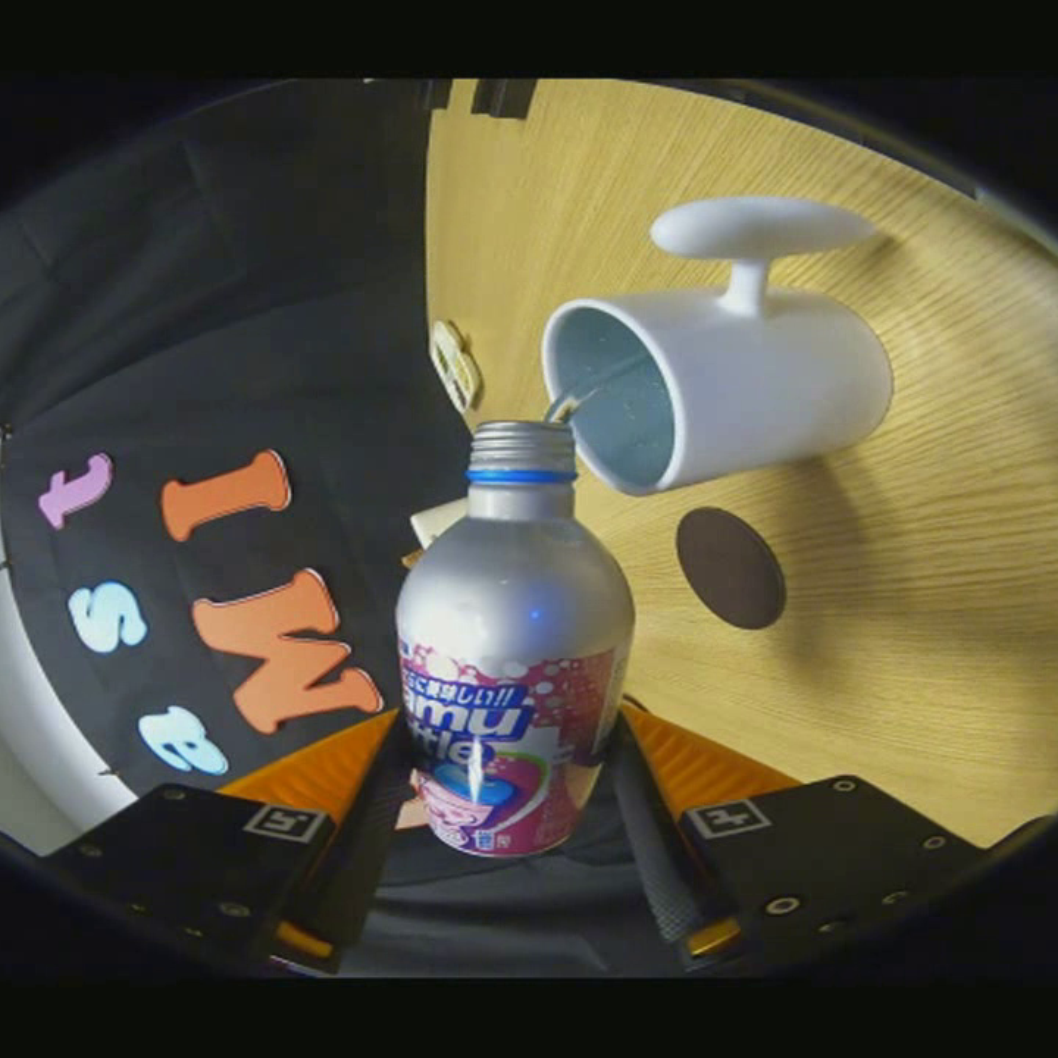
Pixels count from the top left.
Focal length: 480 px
The real-world width of the silver bottle at (517, 592) is close to 2.2 inches.
